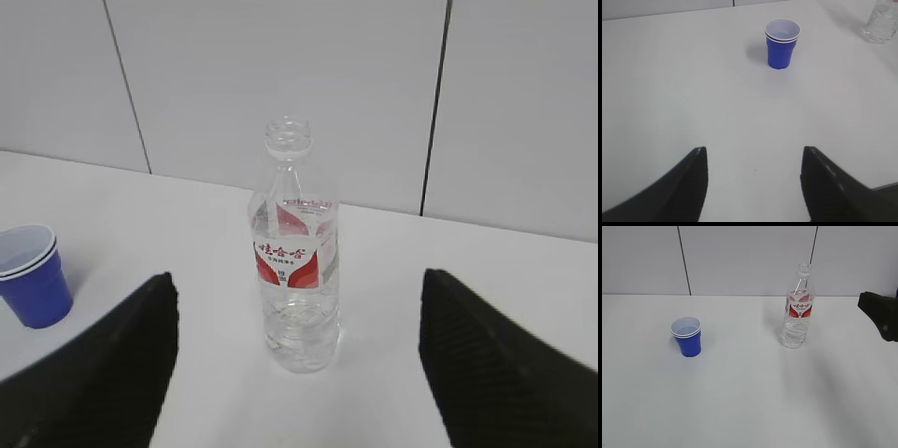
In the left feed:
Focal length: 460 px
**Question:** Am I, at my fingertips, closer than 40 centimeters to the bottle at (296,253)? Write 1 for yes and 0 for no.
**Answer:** 1

